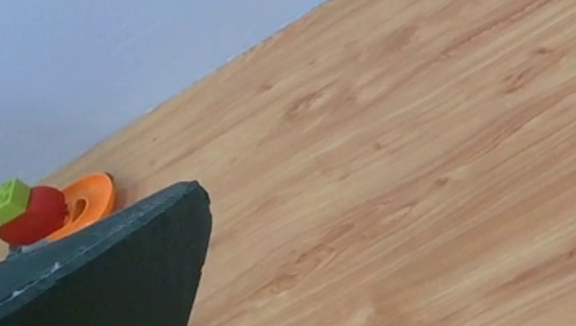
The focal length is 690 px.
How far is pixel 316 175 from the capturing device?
617mm

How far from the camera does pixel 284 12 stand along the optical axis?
2.608ft

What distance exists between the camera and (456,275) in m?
0.470

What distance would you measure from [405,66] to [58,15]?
0.374 metres

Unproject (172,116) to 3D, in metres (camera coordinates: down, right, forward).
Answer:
(-0.054, -0.126, 0.825)

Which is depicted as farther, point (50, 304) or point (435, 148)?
point (435, 148)

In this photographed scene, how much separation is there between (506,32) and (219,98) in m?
0.340

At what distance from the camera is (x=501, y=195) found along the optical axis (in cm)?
48.4

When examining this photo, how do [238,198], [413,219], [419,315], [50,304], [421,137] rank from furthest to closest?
[238,198], [421,137], [413,219], [419,315], [50,304]

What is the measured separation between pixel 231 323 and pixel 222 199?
139 millimetres

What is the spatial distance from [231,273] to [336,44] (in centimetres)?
26.3

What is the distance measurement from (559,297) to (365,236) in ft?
0.555

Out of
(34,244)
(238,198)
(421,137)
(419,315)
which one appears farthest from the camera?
(34,244)

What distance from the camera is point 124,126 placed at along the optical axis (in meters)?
0.874

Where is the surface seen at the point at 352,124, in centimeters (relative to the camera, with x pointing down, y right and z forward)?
(-3.5, 6.0, 63.1)

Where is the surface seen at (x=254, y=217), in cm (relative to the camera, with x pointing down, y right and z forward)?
(4.8, -2.6, 63.3)

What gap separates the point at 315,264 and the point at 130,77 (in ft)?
1.258

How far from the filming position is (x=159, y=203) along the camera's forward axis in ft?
0.456

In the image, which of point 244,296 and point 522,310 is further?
point 244,296

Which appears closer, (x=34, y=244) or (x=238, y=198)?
(x=238, y=198)

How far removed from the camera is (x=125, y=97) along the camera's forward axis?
33.39 inches

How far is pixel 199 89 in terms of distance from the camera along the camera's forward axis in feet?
2.710

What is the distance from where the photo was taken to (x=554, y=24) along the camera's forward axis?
551 millimetres
